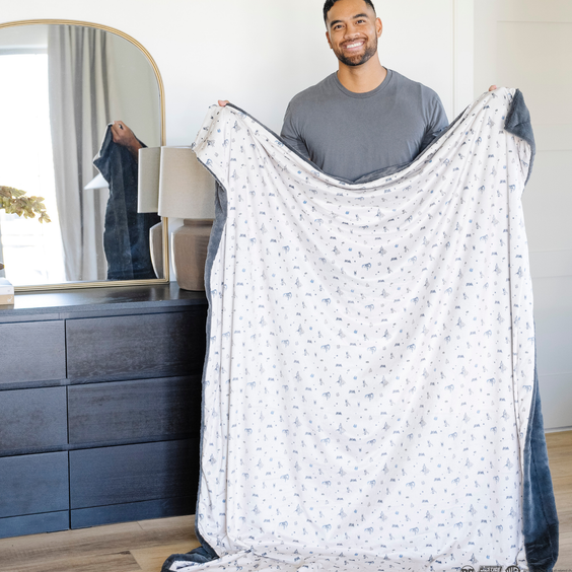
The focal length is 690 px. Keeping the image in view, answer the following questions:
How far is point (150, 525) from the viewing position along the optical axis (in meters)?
2.43

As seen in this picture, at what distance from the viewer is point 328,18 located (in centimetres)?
234

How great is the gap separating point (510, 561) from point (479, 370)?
1.91 feet

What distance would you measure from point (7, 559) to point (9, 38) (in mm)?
1827

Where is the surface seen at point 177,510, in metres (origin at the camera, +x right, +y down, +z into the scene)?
(-0.39, 0.81, 2.50)

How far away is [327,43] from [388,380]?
151cm

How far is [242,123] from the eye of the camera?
7.01 feet

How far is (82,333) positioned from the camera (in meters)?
2.32

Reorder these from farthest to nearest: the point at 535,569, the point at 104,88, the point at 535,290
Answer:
the point at 535,290 → the point at 104,88 → the point at 535,569

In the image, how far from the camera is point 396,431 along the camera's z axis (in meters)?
2.14

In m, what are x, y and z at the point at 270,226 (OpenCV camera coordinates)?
(-0.05, -0.19, 2.15)

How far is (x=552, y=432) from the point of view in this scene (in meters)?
3.39

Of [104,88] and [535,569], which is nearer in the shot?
[535,569]

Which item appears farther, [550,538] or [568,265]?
[568,265]

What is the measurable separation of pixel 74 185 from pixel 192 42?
74 centimetres

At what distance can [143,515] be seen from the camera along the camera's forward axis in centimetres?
246

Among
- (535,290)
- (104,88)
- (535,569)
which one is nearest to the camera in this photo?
(535,569)

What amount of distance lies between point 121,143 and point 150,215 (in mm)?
299

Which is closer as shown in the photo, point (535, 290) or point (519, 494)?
point (519, 494)

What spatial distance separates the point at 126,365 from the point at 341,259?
0.84m

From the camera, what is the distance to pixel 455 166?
211cm

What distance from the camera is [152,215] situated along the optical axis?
9.02ft

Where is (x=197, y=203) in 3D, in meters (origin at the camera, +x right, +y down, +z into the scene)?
(-0.32, -0.30, 2.47)
